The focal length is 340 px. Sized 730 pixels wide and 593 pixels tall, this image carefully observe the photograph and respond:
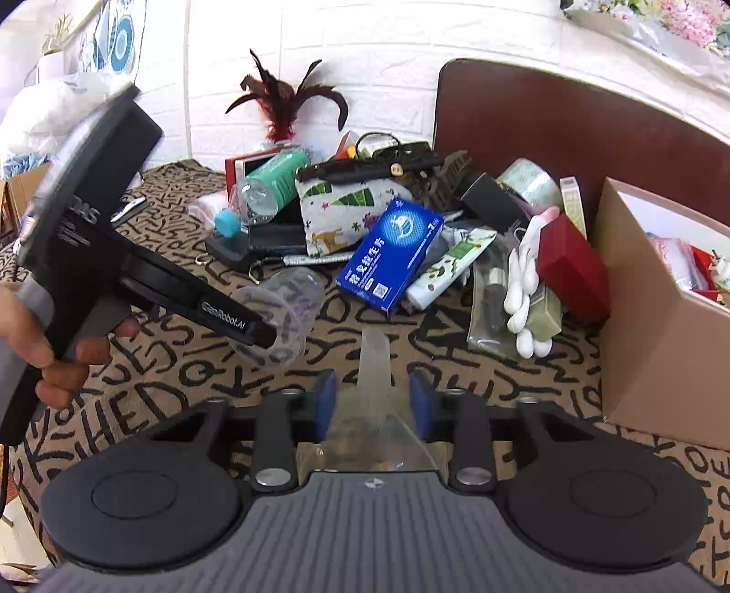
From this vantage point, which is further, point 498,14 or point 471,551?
point 498,14

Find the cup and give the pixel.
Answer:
(283, 314)

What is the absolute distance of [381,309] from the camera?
12.34 inches

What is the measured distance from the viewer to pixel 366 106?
514mm

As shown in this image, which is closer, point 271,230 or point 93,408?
point 93,408

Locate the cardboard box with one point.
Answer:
(647, 319)

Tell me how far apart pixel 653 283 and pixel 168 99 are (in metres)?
1.068

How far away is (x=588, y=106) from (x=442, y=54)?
229 mm

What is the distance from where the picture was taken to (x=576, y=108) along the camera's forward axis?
35.3 centimetres

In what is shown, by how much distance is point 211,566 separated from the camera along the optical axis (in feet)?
0.106

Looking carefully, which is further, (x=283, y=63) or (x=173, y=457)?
(x=283, y=63)

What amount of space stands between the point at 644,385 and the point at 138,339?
1.335 feet

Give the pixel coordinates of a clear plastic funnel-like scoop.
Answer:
(374, 410)

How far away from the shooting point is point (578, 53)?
12.64 inches

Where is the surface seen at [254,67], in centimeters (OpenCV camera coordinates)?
(-24.9, -47.3, 55.8)

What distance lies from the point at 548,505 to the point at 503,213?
0.377m

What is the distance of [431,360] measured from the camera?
0.852ft

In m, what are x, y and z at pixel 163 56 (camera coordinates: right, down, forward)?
(-0.590, -0.666, 0.634)

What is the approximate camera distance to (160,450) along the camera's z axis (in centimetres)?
5.6

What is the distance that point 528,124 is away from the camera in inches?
15.73
